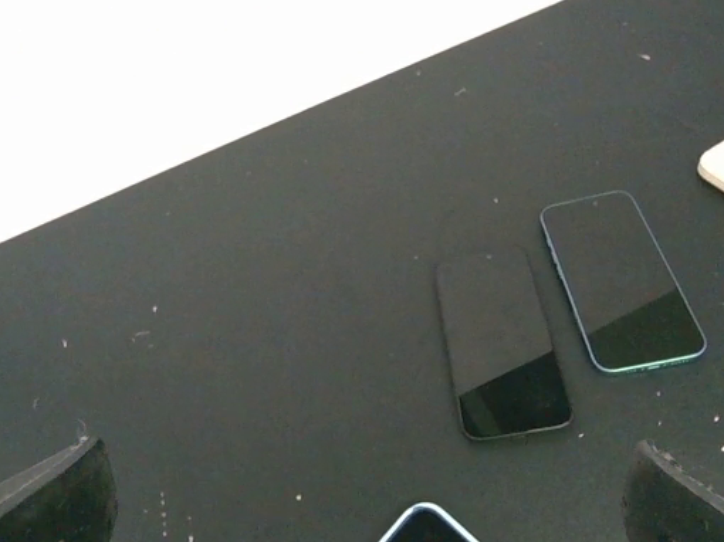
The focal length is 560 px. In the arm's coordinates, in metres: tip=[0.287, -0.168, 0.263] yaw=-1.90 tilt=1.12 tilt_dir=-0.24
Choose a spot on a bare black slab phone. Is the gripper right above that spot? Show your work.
Bare black slab phone: pixel (501, 345)
Spot straight below the gripper: below the image
Offset right in the image ≈ 0.044 m
Offset up in the image ≈ 0.171 m
Image right, in the arm's axes = (cos(yaw), sin(yaw)) = (cos(-1.90), sin(-1.90)) = (-0.323, -0.946)
Image up, in the arm's axes = (-sin(yaw), cos(yaw)) = (0.946, -0.323)
Move = offset right · image right + offset up · image up = 0.044 · (-0.323, -0.946) + 0.171 · (0.946, -0.323) = (0.148, -0.097) m
New position = tip + move = (0.287, -0.168) + (0.148, -0.097) = (0.435, -0.265) m
Distance to move = √(0.148² + (-0.097)²) = 0.177 m
Lined up (within 0.02 m)? 0.177 ≥ 0.02, so no
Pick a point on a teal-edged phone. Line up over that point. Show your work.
Teal-edged phone: pixel (621, 281)
Spot straight below the gripper: below the image
Offset right in the image ≈ 0.131 m
Offset up in the image ≈ 0.210 m
Image right, in the arm's axes = (cos(yaw), sin(yaw)) = (cos(-1.90), sin(-1.90)) = (-0.323, -0.946)
Image up, in the arm's axes = (-sin(yaw), cos(yaw)) = (0.946, -0.323)
Move = offset right · image right + offset up · image up = 0.131 · (-0.323, -0.946) + 0.210 · (0.946, -0.323) = (0.156, -0.192) m
New position = tip + move = (0.287, -0.168) + (0.156, -0.192) = (0.443, -0.360) m
Distance to move = √(0.156² + (-0.192)²) = 0.247 m
Lined up before moving (within 0.02 m)? 0.247 ≥ 0.02, so no
